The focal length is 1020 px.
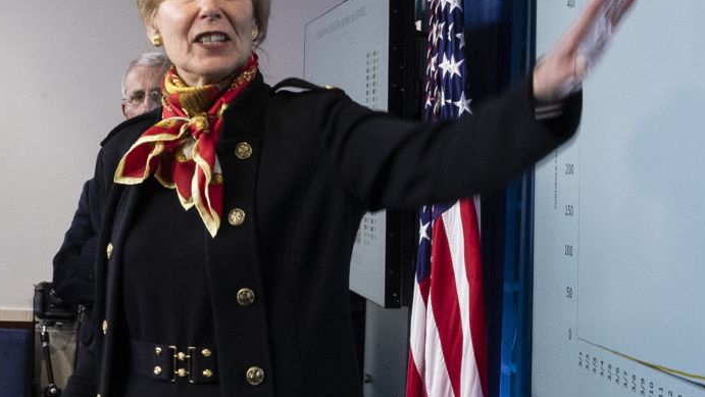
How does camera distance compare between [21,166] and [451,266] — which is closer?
[451,266]

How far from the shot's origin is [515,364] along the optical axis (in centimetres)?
251

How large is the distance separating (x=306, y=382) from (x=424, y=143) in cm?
31

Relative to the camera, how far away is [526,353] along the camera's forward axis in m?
2.46

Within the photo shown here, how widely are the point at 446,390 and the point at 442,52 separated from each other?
0.79 meters

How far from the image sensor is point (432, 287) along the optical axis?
7.97 ft

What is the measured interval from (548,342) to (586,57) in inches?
45.1

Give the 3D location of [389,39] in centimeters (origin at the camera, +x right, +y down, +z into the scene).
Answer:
(10, -45, 288)

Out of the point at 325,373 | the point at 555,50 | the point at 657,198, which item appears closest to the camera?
the point at 555,50

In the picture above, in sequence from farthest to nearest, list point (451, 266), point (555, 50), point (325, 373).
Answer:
point (451, 266), point (325, 373), point (555, 50)

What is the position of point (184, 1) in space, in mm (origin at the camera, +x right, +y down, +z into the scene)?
(-209, -245, 1245)

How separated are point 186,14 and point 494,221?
1496 millimetres

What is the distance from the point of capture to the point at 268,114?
4.06 ft

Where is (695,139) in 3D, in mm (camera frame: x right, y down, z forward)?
(471, -83, 1460)

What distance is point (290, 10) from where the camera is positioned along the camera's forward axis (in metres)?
4.81

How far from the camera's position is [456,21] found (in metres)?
2.43

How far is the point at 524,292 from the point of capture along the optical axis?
235cm

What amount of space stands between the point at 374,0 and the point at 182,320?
1947mm

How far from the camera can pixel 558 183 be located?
1.90 metres

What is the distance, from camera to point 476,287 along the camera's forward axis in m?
2.34

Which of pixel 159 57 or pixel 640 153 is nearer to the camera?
pixel 640 153

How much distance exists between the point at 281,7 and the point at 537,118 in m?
4.02

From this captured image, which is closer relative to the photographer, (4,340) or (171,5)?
(171,5)
